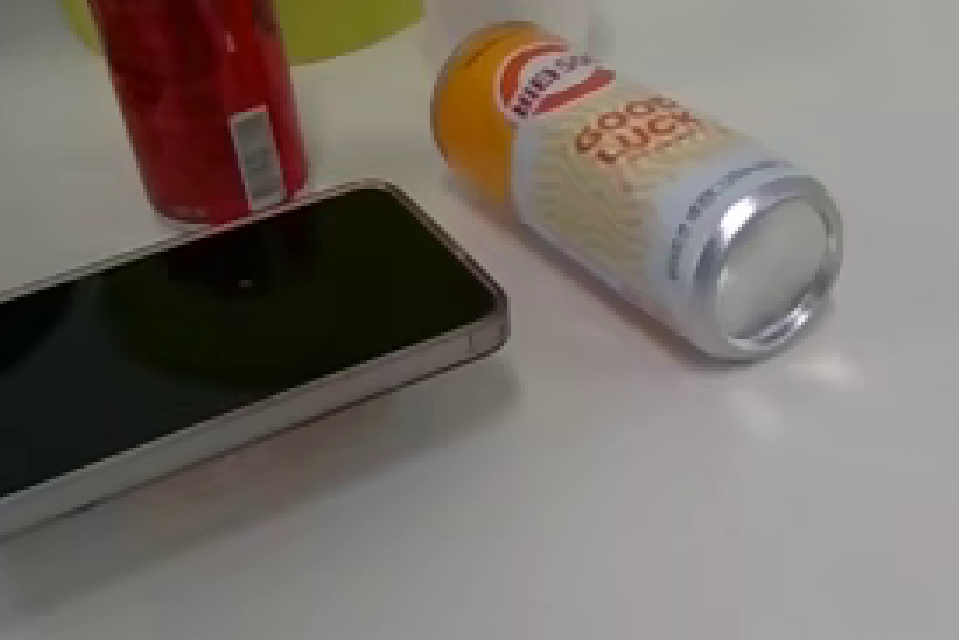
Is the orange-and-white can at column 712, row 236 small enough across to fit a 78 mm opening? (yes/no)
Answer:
Yes.
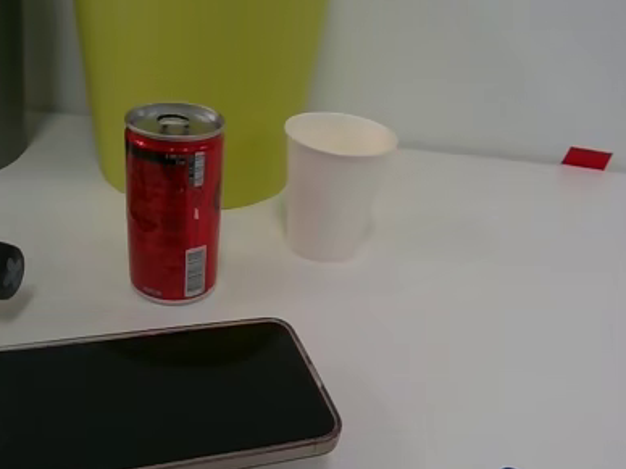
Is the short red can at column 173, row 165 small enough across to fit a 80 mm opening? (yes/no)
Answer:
Yes.
